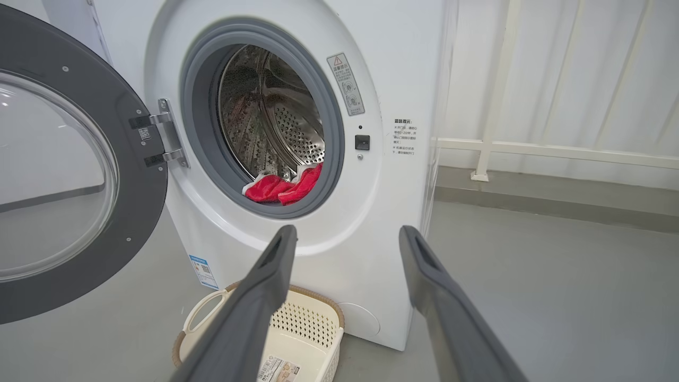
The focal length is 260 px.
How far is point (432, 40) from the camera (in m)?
0.273
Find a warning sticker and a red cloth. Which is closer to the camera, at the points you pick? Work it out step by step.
Warning sticker: pixel (338, 62), depth ~ 33.6 cm
Red cloth: pixel (269, 190), depth ~ 53.5 cm
Depths: 33.6 < 53.5
Closer: warning sticker
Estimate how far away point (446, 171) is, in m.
1.199
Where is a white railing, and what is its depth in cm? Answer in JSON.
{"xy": [484, 145], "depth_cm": 103.3}
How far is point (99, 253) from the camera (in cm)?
42.9
